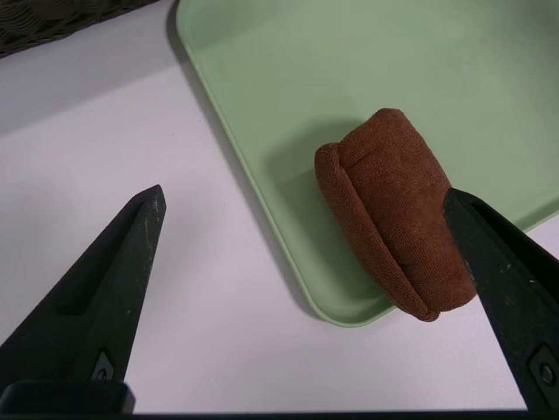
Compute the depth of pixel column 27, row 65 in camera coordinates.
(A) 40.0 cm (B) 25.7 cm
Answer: (B)
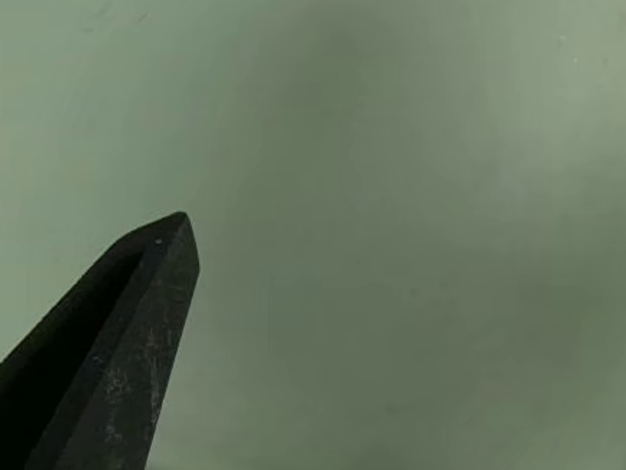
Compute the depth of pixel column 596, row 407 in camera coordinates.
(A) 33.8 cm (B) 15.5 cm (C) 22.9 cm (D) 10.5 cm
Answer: (C)
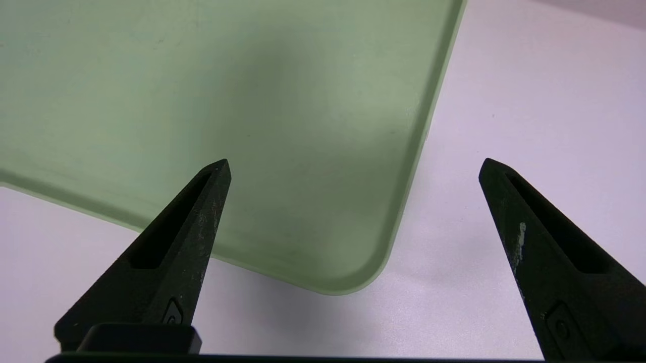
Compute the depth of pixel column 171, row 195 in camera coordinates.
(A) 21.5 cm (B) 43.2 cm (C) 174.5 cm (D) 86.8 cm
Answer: (A)
